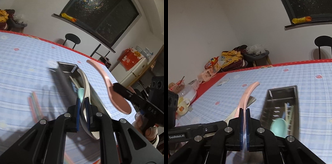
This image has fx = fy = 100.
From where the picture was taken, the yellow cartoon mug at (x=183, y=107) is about 17.8 inches away.
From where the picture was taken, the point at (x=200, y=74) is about 34.1 inches away.
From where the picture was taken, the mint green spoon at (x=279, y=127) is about 7.8 inches away.
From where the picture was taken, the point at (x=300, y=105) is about 10.0 inches away.
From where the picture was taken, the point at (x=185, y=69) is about 32.4 inches away.
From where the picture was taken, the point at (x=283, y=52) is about 47.9 inches away.
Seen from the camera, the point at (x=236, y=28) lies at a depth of 52.3 inches.
